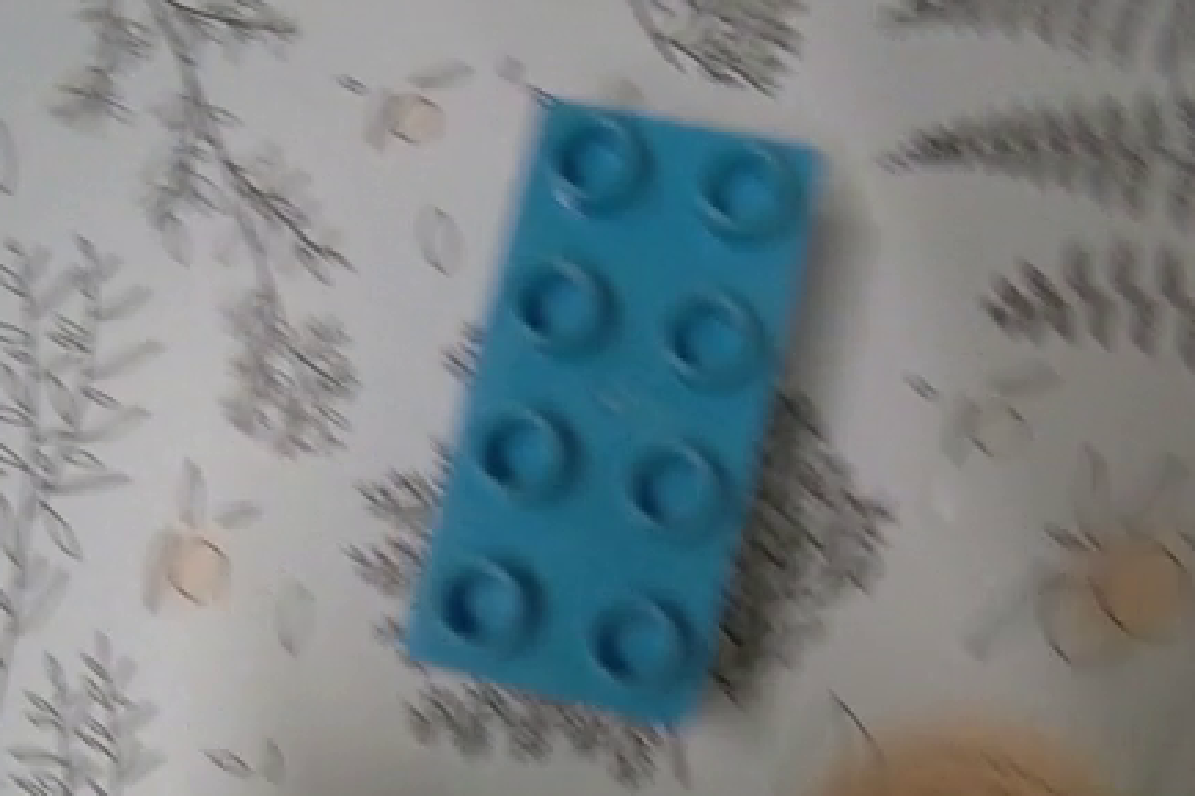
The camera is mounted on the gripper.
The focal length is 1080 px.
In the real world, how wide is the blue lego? about 30 millimetres
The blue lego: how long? about 62 millimetres
